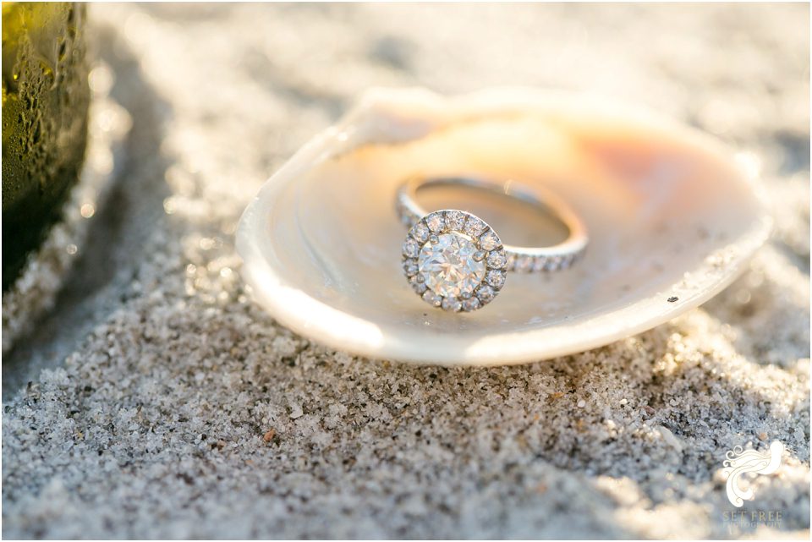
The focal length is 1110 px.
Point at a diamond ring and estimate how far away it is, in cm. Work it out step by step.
Position in the image: (474, 245)
Edge pixels: (403, 250), (587, 237)
Span in the image = sqrt((587 - 403)**2 + (250 - 237)**2) = 184 px
Actual span ~ 1.8 cm
Depth = focal length * actual span / span in the image = 1110 * 1.8 / 184 = 10.9 cm
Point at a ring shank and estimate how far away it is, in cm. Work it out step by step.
Position in the image: (519, 194)
Edge pixels: (401, 185), (585, 244)
Span in the image = sqrt((585 - 401)**2 + (244 - 185)**2) = 193 px
Actual span ~ 2.2 cm
Depth = focal length * actual span / span in the image = 1110 * 2.2 / 193 = 12.7 cm
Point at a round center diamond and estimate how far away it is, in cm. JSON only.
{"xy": [451, 265], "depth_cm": 10.9}
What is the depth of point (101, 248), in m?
0.13
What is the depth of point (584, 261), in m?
0.12
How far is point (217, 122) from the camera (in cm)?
15.4
